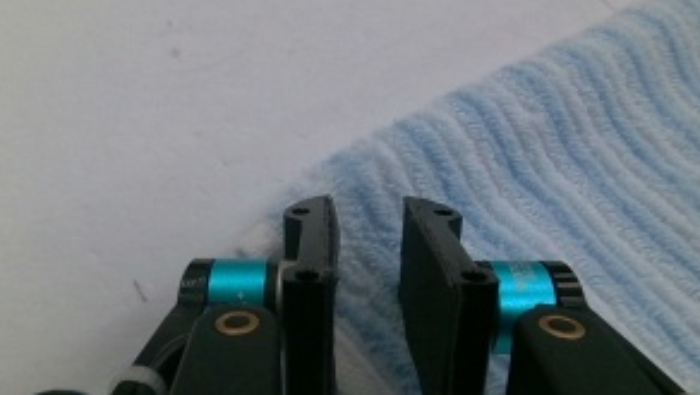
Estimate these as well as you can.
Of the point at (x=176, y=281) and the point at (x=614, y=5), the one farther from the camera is the point at (x=614, y=5).
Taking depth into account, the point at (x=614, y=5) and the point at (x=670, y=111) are 5.8cm apart.
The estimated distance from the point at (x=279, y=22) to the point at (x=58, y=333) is 10.7cm.
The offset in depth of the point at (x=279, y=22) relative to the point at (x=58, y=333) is 6.2cm.
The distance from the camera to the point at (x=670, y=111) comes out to 16.2cm.
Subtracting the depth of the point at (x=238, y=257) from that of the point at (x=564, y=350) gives -4.2cm.
